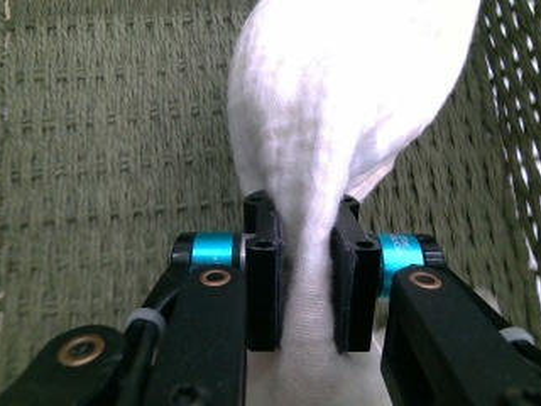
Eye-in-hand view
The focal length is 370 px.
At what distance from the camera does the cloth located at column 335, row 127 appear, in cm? ~10.0 centimetres.
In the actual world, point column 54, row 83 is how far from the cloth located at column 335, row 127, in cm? ~15.3 centimetres.
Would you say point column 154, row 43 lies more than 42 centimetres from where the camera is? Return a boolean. False
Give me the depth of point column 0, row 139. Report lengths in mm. ~172 millimetres.
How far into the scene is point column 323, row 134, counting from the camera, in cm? ~10.0 centimetres.
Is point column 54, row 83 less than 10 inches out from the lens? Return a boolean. True
